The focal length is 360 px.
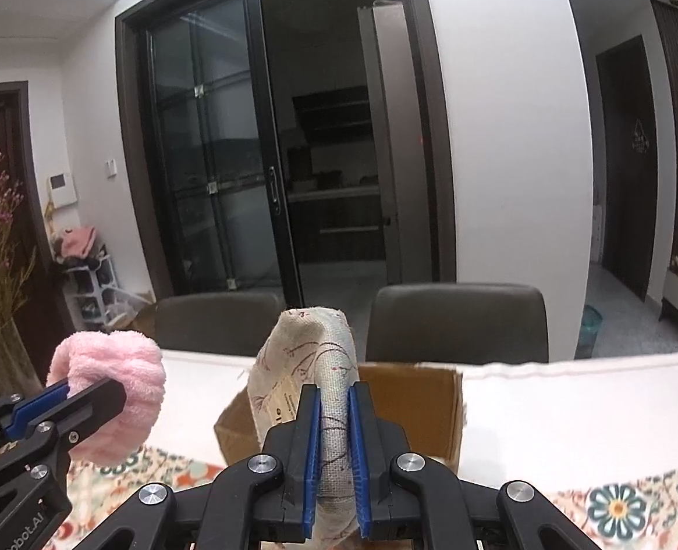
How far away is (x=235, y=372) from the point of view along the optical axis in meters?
0.689

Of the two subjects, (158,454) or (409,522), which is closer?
(409,522)

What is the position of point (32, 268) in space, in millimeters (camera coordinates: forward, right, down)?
(1479, -1729, -72)

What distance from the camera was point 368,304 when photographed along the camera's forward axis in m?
2.668

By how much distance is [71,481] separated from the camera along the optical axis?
1.266 feet

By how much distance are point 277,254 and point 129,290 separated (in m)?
0.979

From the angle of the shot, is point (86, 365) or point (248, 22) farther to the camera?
point (248, 22)

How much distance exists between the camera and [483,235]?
52.02 inches

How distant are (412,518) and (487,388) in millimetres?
553

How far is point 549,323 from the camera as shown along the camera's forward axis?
1.358 m

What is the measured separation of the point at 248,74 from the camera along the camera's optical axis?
4.637ft

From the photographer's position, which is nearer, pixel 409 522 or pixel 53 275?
pixel 409 522

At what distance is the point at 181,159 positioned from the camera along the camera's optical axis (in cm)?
164.6

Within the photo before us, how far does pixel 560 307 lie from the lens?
132.6cm

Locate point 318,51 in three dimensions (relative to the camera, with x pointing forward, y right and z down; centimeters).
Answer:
(307.7, -19.8, -223.9)

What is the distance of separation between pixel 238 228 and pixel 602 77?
3.438 metres

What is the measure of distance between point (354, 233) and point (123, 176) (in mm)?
2257

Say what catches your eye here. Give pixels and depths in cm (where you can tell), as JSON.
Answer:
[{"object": "box", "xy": [415, 417], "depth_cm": 40.1}, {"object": "beige cloth pouch", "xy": [311, 359], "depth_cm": 13.3}, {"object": "patterned floral runner", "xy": [677, 527]}, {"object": "table", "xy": [590, 399], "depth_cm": 45.7}]
